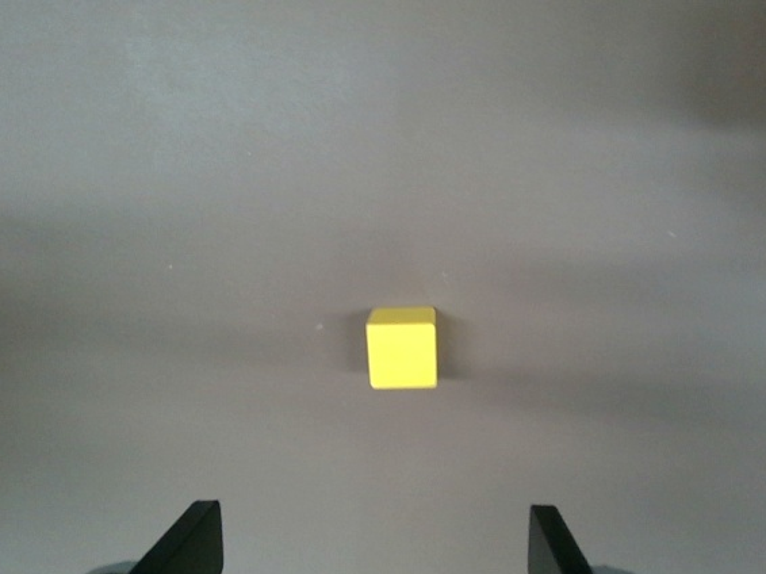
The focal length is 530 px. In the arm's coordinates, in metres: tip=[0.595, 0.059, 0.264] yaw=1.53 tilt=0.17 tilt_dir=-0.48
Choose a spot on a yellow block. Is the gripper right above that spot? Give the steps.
Yellow block: pixel (401, 332)
Going straight down, the gripper lands at: (419, 325)
Offset right in the image ≈ -0.013 m
Offset up in the image ≈ -0.005 m
Image right, in the arm's axes = (cos(yaw), sin(yaw)) = (cos(1.53), sin(1.53)) = (0.041, 0.999)
Image up, in the arm's axes = (-sin(yaw), cos(yaw)) = (-0.999, 0.041)
Move = offset right × image right + offset up × image up = -0.013 × (0.041, 0.999) + (-0.005) × (-0.999, 0.041) = (0.004, -0.013) m
New position = tip + move = (0.595, 0.059) + (0.004, -0.013) = (0.599, 0.046) m
Distance to move = √(0.004² + (-0.013)²) = 0.014 m
Lined up (within 0.02 m)? 0.014 < 0.02, so yes
